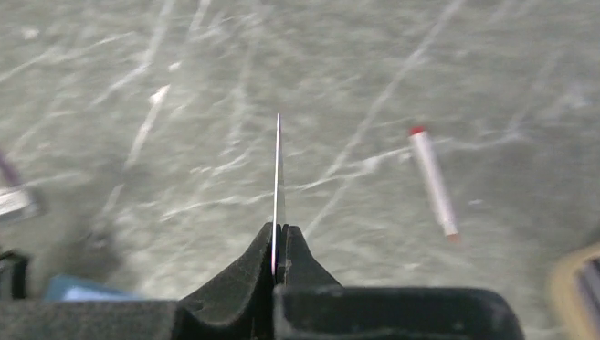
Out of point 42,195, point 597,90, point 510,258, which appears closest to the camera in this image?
point 510,258

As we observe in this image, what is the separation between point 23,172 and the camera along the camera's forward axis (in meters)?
0.419

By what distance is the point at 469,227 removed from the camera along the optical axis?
36.7 cm

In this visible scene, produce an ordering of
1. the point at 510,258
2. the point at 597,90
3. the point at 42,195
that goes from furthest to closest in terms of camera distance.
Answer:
the point at 42,195
the point at 597,90
the point at 510,258

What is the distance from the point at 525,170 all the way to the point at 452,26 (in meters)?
0.161

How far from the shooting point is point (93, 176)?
0.411 meters

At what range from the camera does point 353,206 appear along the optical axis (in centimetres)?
38.0

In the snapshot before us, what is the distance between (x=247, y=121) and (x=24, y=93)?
257 millimetres

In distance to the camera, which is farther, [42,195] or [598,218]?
[42,195]

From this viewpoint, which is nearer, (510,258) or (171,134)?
(510,258)

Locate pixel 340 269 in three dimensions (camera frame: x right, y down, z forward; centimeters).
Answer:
(3.8, 9.3, 37.0)

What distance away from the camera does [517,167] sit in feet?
1.228

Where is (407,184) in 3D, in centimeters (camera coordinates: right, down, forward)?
(10.3, 1.4, 38.0)

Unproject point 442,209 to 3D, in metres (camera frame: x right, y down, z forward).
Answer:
(0.132, 0.037, 0.366)

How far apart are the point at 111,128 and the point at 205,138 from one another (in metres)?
0.103

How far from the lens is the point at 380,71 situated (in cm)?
40.5

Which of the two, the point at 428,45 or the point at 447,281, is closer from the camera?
the point at 447,281

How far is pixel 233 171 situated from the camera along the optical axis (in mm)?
398

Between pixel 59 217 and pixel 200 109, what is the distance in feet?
0.602

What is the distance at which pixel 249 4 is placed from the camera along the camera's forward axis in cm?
43.4

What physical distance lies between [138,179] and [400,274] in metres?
0.277

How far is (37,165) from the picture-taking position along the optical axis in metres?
0.419

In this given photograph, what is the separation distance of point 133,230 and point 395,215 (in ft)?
0.852
